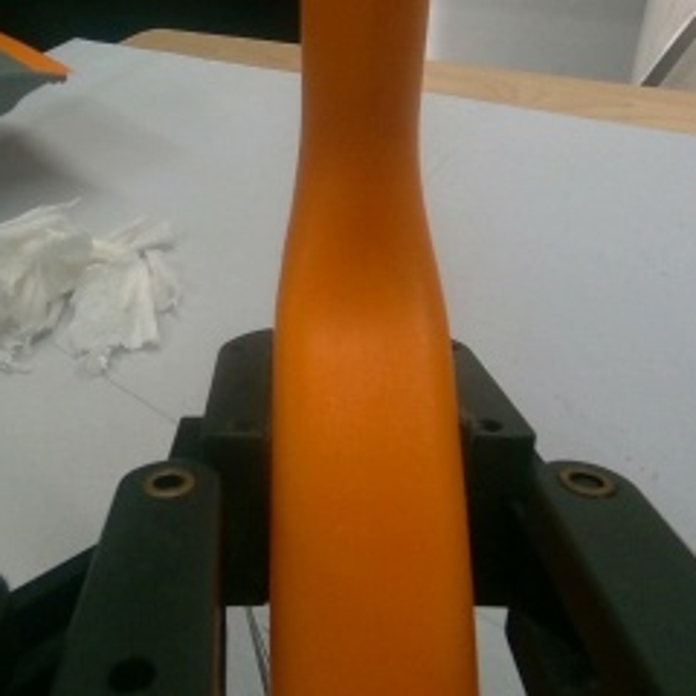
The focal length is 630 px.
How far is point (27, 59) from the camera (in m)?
0.39
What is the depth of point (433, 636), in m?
0.06
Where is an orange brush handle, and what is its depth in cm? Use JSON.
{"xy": [372, 569], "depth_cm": 6.6}
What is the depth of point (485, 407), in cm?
8.3
